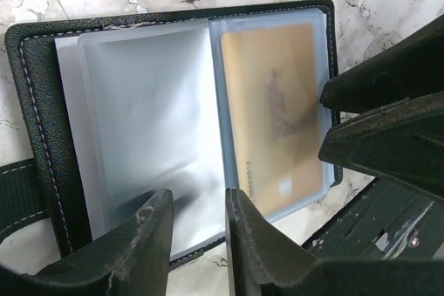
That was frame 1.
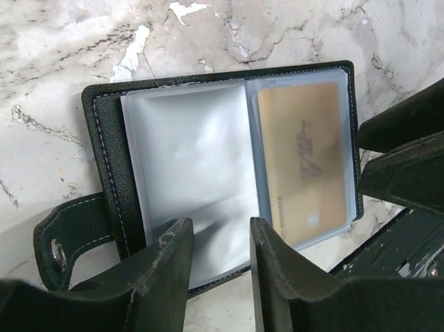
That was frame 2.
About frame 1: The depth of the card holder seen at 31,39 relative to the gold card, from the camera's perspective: closer.
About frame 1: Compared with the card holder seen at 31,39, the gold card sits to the right in the photo.
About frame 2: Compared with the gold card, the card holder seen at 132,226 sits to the left in the photo.
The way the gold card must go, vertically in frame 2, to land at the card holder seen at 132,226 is down.
